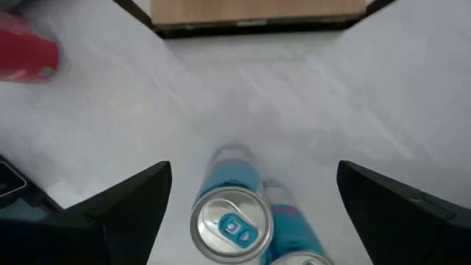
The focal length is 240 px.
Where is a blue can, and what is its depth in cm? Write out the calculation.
Position in the image: (231, 220)
Edges: (191, 213), (263, 198)
Apparent span = sqrt((263 - 191)^2 + (213 - 198)^2) = 74 px
Real span ≈ 4.6 cm
Distance = focal length * real span / apparent span = 240 * 4.6 / 74 = 14.9 cm
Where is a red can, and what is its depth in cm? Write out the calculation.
Position in the image: (28, 51)
Edges: (29, 25), (29, 82)
Apparent span = 82 - 25 = 57 px
Real span ≈ 5.3 cm
Distance = focal length * real span / apparent span = 240 * 5.3 / 57 = 22.3 cm
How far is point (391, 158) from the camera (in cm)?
27.9
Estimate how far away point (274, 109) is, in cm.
27.1
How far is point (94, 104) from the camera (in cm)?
26.9
